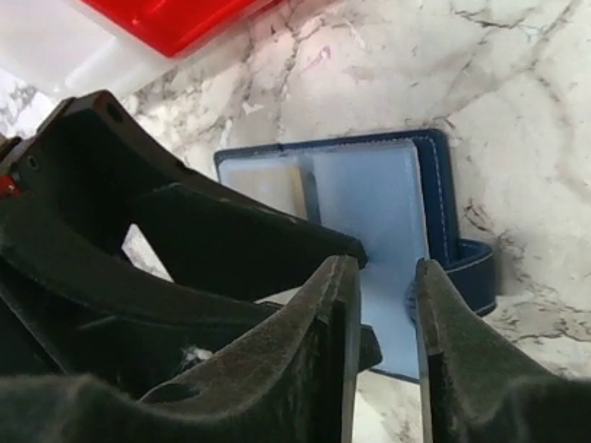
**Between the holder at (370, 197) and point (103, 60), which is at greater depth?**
point (103, 60)

